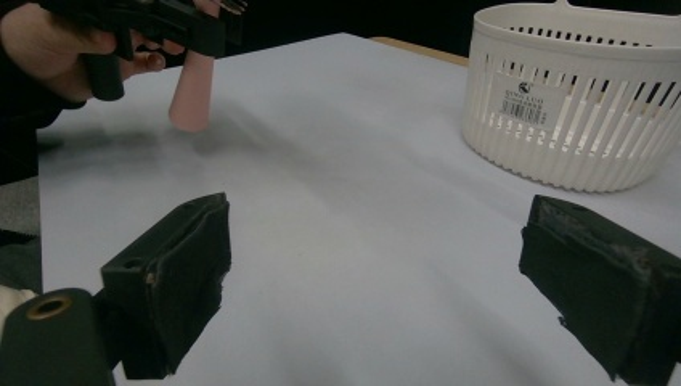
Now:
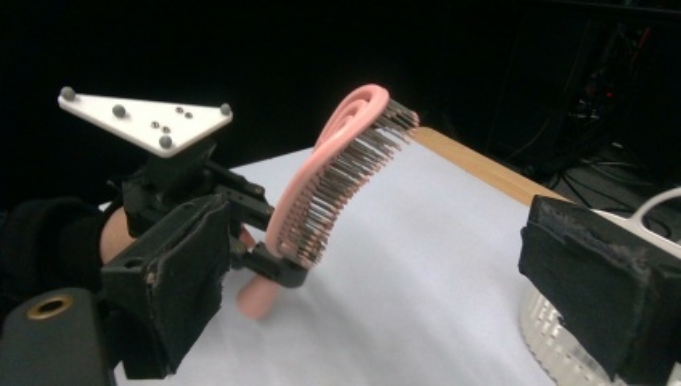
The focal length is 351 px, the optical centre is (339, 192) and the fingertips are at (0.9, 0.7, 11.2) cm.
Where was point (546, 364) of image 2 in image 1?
[489, 153]
